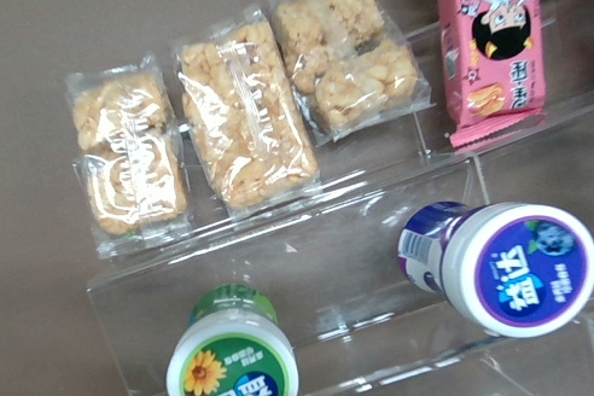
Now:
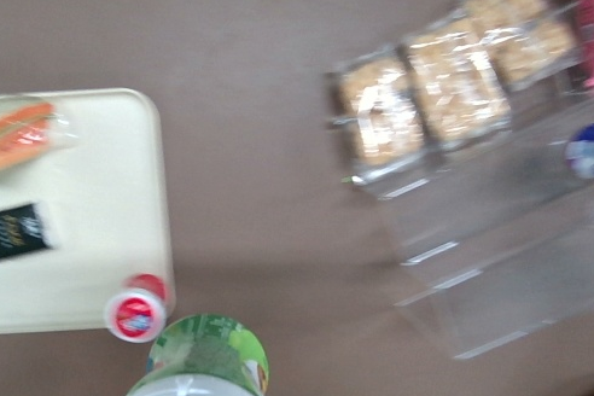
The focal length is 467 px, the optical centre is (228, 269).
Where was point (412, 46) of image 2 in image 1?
[184, 59]
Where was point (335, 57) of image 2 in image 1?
[96, 71]
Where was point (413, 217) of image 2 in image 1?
hidden
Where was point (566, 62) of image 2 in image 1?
[414, 103]
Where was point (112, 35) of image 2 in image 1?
out of view
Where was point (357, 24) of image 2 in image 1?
[130, 27]
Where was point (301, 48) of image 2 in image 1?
[48, 55]
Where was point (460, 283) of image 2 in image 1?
out of view
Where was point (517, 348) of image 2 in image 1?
out of view
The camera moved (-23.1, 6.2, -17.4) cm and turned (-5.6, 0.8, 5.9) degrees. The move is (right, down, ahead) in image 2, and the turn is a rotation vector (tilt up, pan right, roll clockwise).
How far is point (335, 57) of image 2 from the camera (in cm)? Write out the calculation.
Same point in image 1: (96, 71)
Lens distortion: small
Corrected for the turn = (96, 71) rotated by (5.6, -0.8, -5.9) degrees = (59, 30)
Shift in x = 59 − 335 = -276 px
Pixels from centre = 59 − 228 = -169 px
Depth = (focal length × move right − pixels from centre × move ahead) / shift = (467 × (-23.1) − (-169) × (-17.4)) / (-276) = (-10787.7 − 2940.6) / (-276) = -13728.3 / (-276) = 49.7 cm
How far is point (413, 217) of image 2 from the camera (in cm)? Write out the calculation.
Same point in image 1: hidden, so can't triangulate
Depth ≈ 54.0 cm
